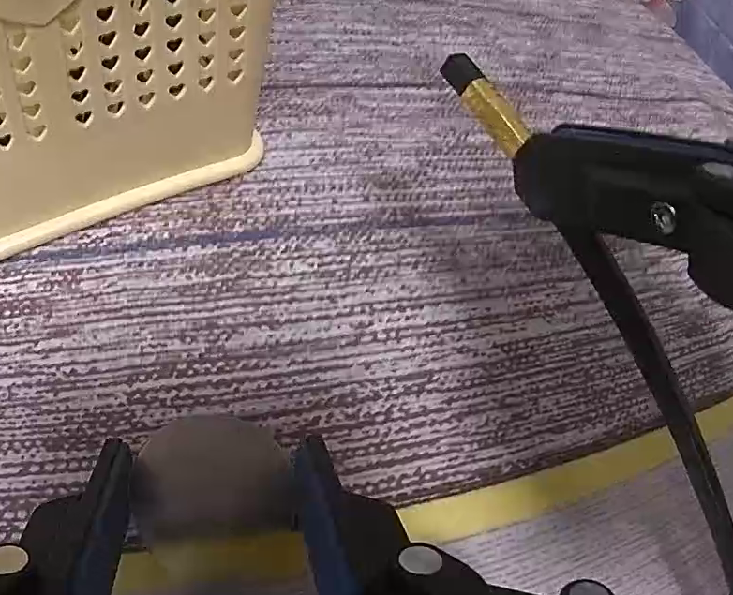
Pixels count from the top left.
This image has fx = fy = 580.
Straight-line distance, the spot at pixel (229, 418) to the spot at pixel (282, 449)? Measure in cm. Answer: 1.4cm
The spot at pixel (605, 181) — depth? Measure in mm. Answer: 99mm
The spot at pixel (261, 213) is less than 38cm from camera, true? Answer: yes
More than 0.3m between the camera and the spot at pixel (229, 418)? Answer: no
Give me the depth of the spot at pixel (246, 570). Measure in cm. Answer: 11.2cm
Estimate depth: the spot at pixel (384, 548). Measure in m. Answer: 0.085m
